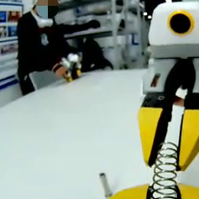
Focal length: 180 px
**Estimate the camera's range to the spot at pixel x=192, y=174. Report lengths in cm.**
31.9 centimetres

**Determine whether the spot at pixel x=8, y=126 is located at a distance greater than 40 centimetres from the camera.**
yes

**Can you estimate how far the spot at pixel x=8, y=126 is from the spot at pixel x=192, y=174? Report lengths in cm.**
77.9 centimetres

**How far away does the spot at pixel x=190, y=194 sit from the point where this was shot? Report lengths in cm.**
7.7 centimetres

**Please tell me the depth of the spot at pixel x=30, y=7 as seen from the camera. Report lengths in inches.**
101.6 inches

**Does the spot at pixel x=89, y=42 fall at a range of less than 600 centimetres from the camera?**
yes

